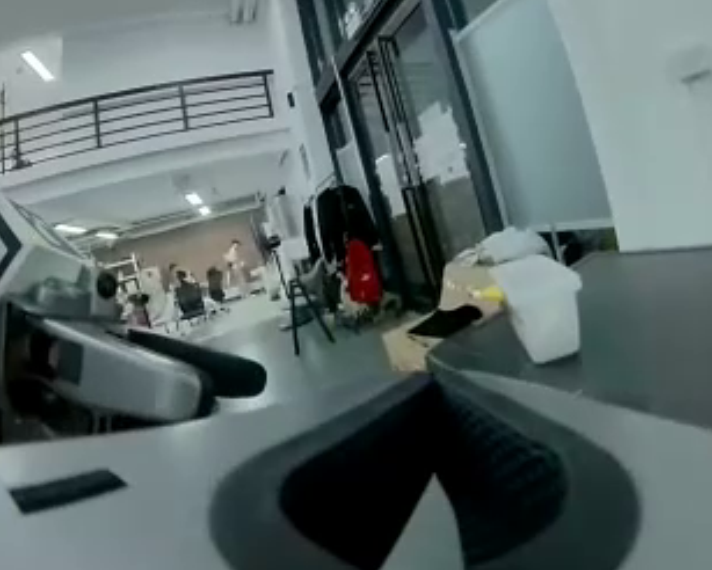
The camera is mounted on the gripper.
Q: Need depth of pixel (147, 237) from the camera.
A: 487.9 cm.
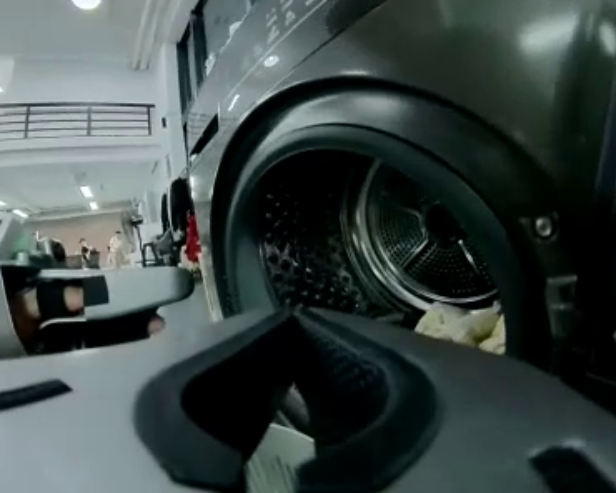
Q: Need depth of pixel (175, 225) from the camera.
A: 289.1 cm.
